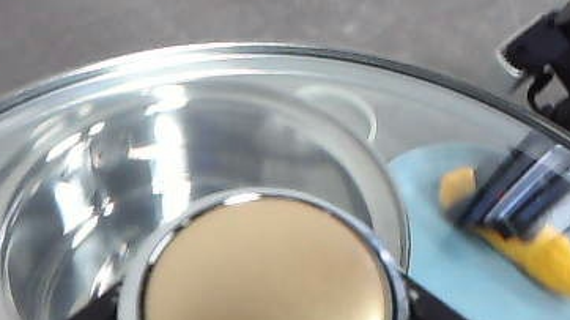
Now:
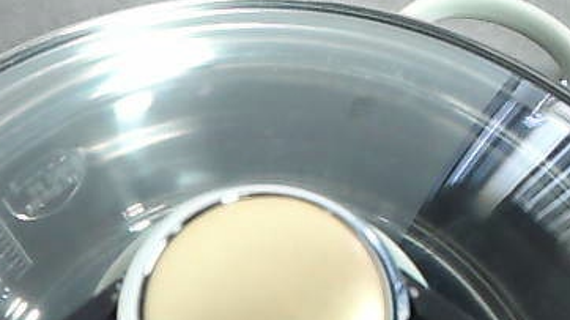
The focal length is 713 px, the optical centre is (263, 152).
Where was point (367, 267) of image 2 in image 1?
moved
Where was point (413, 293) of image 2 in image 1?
on the gripper
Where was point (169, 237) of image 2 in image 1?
moved
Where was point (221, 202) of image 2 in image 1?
moved
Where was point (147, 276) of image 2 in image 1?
moved
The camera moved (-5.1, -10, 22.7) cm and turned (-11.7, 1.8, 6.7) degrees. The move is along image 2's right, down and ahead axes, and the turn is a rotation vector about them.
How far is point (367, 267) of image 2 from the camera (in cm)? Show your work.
Match in image 1: it moved, so can't triangulate
Depth by eye: about 10.3 cm
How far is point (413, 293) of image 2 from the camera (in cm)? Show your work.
Match in image 1: it moves with the camera, so can't triangulate
Depth by eye: about 11.7 cm
